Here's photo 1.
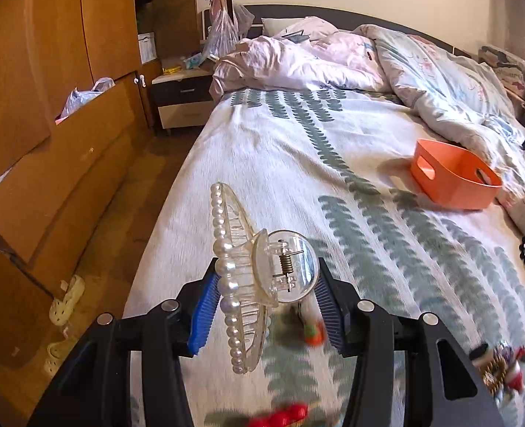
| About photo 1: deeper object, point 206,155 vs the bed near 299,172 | Point 206,155 |
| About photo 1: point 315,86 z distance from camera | 70.7 cm |
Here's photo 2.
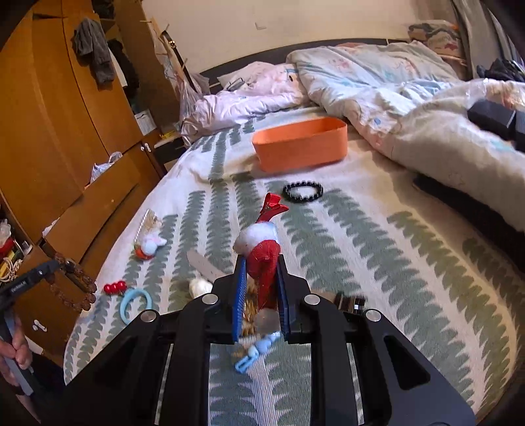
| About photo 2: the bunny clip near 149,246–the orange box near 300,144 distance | 33.0 cm |
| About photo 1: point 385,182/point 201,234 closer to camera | Point 201,234 |
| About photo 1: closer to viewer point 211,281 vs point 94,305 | Point 211,281 |
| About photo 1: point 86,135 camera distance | 59.6 cm |
